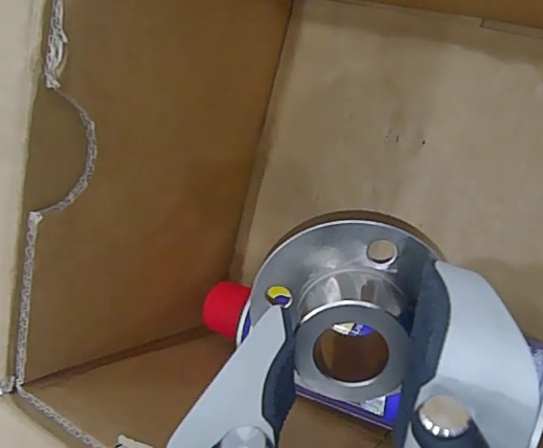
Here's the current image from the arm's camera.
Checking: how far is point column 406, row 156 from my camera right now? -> Point column 406, row 156 sits 28.5 cm from the camera.
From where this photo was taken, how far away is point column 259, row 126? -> Measured from the camera, point column 259, row 126 is 32.2 cm away.
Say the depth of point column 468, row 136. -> The distance between the lens and point column 468, row 136 is 26.7 cm.
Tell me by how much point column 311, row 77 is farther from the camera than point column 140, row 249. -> The camera's distance to point column 311, row 77 is greater than its distance to point column 140, row 249 by 4.7 cm.
